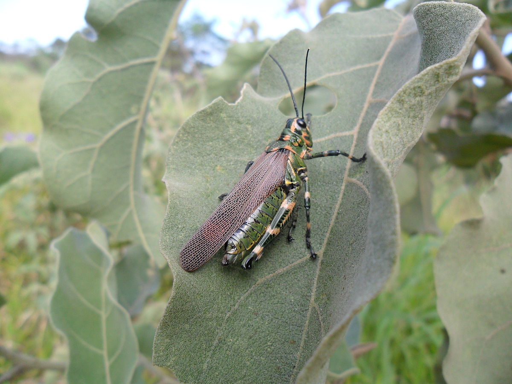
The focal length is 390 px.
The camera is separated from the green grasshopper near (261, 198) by ten centimetres.
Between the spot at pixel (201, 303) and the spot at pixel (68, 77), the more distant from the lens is the spot at pixel (68, 77).
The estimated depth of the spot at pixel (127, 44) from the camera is eleven centimetres.
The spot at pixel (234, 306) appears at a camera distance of seven centimetres.
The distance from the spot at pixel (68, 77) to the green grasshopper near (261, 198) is six centimetres.
